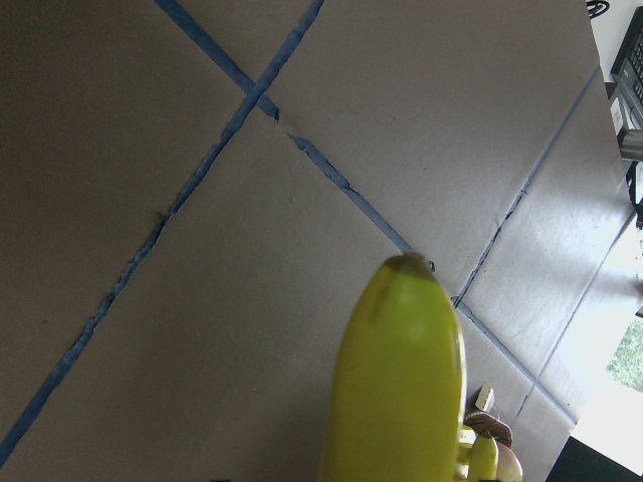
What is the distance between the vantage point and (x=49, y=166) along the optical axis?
0.267 m

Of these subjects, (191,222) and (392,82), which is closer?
(191,222)

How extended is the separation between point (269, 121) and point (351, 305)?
0.209 m

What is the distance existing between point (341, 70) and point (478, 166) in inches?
9.35

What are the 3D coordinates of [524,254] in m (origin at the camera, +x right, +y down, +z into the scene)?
(0.298, 0.016, 0.685)

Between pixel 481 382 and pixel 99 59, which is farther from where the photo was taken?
pixel 481 382

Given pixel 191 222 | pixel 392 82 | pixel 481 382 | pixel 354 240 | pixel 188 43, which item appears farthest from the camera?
pixel 481 382

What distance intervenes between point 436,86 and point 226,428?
37.4 cm

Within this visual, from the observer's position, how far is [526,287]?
72.3 centimetres

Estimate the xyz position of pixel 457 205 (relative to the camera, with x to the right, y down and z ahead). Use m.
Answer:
(0.156, -0.044, 0.537)

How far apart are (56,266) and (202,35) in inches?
6.73

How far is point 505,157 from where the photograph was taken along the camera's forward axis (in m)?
0.571

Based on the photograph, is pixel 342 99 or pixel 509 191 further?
pixel 509 191

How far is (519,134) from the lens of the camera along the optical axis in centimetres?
57.5

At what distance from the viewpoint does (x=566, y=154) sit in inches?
26.49

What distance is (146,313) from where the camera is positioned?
13.08 inches

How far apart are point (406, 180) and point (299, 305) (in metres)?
0.164

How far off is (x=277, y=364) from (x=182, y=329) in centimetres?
11.0

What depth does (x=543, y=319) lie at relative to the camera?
0.803 meters

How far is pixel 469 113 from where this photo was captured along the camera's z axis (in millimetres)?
500

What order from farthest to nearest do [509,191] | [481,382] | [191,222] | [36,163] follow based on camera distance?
[481,382] > [509,191] > [191,222] > [36,163]

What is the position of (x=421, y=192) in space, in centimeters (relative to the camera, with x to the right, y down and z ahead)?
(10.4, -5.4, 48.8)

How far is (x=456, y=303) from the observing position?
60.2 centimetres
